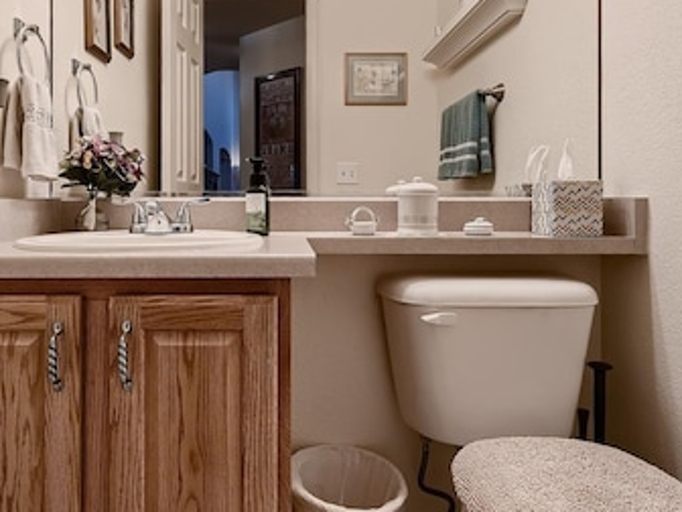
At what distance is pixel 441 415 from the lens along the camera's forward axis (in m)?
1.41

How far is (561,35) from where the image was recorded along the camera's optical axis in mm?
1647

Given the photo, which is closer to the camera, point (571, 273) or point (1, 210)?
point (1, 210)

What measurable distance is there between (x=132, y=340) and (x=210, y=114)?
0.89 metres

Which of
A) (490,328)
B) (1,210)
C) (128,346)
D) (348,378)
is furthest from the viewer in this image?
(348,378)

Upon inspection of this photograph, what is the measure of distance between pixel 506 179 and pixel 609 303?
423 millimetres

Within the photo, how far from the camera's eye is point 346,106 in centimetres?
167

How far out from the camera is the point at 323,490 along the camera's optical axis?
1576 mm

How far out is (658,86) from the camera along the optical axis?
1.39 metres

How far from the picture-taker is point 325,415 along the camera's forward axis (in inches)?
64.3

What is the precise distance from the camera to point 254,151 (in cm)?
164

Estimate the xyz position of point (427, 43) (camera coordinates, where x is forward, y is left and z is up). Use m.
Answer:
(1.66, -0.24, 0.61)

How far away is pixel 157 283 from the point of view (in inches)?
36.8

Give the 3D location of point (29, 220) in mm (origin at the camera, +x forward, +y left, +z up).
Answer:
(1287, 738, 85)

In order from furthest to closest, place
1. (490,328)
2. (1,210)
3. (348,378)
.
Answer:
1. (348,378)
2. (490,328)
3. (1,210)

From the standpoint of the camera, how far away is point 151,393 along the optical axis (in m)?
0.93

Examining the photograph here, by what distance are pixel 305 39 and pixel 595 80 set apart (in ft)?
2.61

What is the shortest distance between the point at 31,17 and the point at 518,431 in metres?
1.55

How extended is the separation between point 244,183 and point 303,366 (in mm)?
538

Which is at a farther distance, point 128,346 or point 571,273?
point 571,273

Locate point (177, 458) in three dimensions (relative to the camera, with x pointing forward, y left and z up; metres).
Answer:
(0.95, 0.27, -0.33)

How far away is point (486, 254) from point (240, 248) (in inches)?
28.5

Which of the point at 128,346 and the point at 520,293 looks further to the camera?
the point at 520,293
